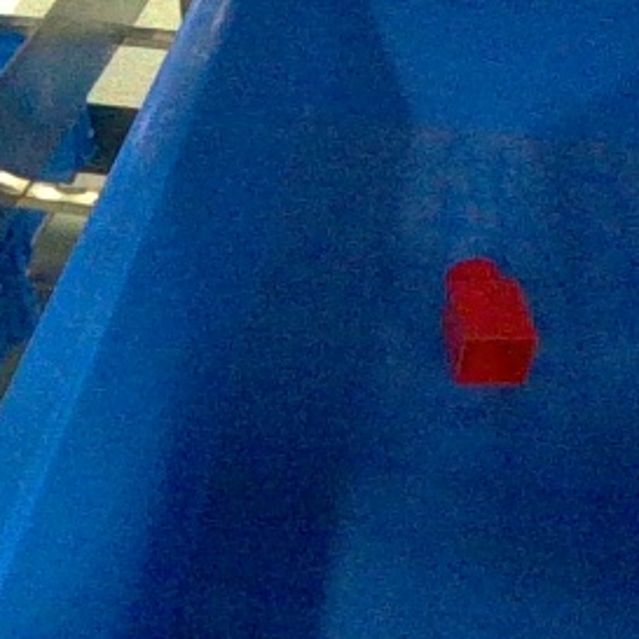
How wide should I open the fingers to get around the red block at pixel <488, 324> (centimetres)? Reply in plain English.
4.0 cm

